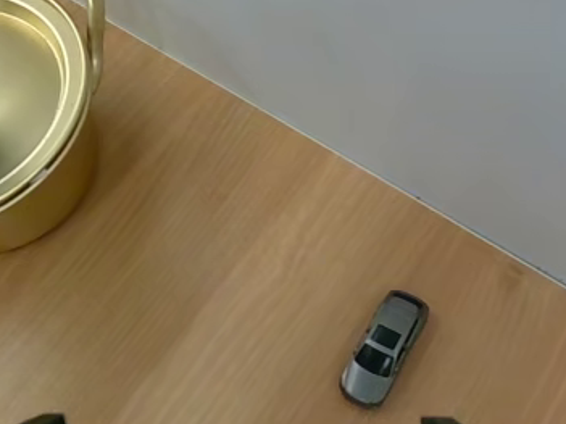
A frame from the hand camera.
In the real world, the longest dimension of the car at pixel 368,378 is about 6.4 cm.
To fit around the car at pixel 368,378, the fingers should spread 2.4 cm.
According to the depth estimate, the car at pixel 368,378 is 32.8 cm from the camera.
